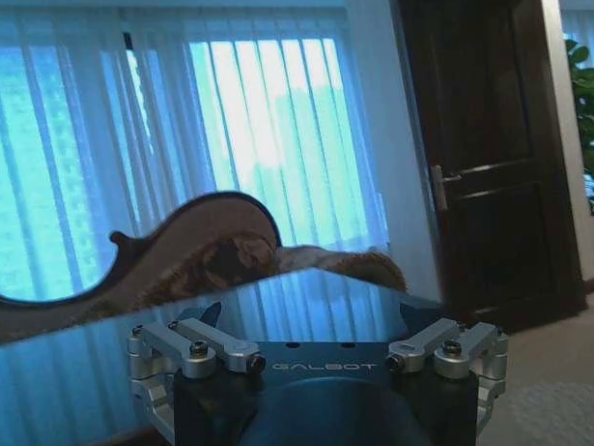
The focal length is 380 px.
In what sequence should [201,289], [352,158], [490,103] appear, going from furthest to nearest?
[352,158] > [490,103] > [201,289]

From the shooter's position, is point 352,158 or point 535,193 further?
point 352,158

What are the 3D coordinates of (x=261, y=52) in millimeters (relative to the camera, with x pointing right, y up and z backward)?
(-259, 1236, -2730)

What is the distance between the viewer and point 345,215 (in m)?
2.932

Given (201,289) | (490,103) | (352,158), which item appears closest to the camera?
(201,289)

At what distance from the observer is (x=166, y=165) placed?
8.124ft

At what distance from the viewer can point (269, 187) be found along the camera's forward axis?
272.4 centimetres

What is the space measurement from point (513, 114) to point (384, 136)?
692 millimetres

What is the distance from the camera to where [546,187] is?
6.824 ft

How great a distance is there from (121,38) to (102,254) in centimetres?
138.8

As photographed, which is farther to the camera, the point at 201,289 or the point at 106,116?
the point at 106,116

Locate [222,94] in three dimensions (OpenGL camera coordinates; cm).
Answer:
(-51.8, 89.8, -262.6)

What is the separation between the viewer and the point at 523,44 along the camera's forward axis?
6.706 feet

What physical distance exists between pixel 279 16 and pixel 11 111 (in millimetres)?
1872

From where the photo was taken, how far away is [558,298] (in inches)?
83.81

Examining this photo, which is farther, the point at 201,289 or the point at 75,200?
the point at 75,200

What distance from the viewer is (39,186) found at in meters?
2.192

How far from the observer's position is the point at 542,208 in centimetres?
208.4

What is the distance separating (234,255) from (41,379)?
4.225 feet

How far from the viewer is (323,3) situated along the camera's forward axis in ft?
8.345

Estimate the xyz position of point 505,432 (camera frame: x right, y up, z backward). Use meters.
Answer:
(0.746, -0.751, -1.345)

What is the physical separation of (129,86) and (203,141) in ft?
1.864

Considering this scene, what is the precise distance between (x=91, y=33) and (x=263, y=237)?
175.3cm
